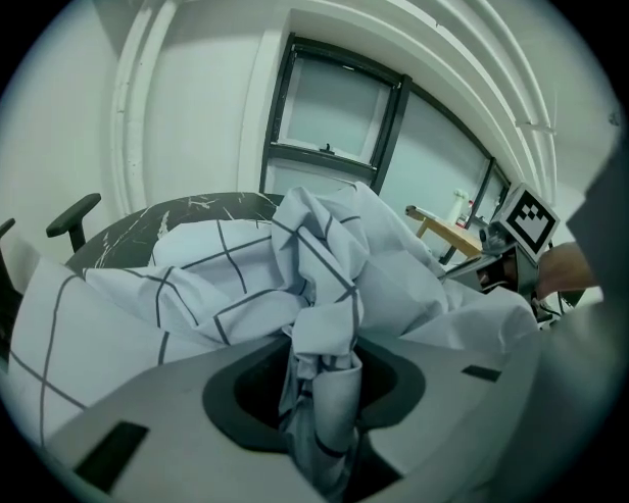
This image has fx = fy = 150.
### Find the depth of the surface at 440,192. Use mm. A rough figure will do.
1352

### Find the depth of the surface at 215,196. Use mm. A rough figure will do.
417

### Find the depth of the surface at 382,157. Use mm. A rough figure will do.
1056

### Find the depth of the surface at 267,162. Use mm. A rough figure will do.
991

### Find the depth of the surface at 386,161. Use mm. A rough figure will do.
1066

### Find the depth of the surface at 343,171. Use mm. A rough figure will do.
1136

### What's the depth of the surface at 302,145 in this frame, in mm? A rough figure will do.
1014

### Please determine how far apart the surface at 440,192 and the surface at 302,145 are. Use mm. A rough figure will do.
1510

